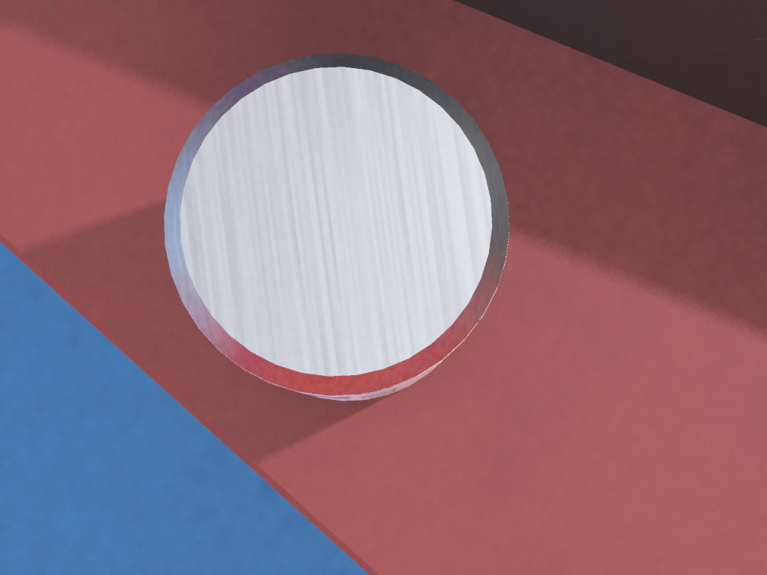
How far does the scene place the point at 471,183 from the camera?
0.996 ft

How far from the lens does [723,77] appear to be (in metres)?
0.388

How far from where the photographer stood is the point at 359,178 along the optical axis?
11.95 inches

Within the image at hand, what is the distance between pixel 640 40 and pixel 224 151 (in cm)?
13.7

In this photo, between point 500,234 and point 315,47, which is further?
point 315,47

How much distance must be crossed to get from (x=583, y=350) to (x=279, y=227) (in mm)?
137

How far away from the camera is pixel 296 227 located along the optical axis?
303 millimetres

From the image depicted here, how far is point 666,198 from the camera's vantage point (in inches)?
16.31

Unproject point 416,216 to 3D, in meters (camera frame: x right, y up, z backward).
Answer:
(0.007, 0.015, -0.303)

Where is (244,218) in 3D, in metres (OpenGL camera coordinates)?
(-0.029, 0.014, -0.303)

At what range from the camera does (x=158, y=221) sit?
41.4cm

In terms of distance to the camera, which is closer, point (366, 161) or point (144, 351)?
point (366, 161)

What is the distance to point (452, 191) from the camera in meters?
0.303

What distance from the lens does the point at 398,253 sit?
0.302m

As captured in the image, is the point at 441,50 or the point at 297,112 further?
the point at 441,50

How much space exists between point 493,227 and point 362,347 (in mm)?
38

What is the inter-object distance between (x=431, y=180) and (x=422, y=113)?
0.58 inches
